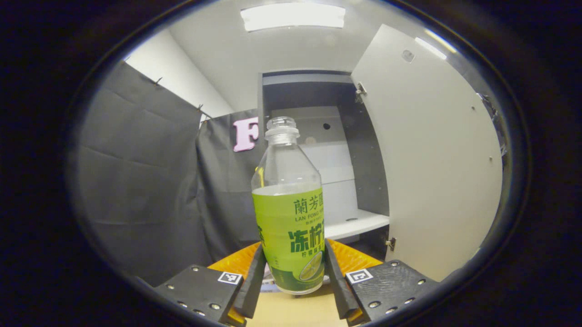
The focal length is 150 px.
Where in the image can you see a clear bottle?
(289,213)

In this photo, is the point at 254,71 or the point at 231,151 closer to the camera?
the point at 231,151

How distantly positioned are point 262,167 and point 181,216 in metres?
0.907

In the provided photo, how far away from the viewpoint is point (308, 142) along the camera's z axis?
66.5 cm

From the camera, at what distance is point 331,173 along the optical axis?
633 millimetres

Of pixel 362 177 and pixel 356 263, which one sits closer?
pixel 356 263

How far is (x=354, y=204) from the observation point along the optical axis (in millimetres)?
607

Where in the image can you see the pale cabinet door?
(432, 163)

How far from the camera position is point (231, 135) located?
3.488 ft

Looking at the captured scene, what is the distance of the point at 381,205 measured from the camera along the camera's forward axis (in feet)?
1.348

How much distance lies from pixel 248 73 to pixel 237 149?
66.67 inches

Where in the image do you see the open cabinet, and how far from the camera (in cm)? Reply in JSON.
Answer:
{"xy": [318, 150], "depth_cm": 65.7}

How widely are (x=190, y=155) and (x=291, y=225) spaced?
1.104m

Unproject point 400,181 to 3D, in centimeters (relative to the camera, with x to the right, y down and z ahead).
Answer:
(28.7, 4.7, 30.2)

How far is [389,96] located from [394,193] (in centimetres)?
30.4

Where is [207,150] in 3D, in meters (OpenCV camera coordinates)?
(-0.635, -0.130, 0.966)

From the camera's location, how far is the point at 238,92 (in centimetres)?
219.2

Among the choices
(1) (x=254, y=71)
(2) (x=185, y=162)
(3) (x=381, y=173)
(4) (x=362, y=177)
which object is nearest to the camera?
(3) (x=381, y=173)

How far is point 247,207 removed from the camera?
85.0 cm

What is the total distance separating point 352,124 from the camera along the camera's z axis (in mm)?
568
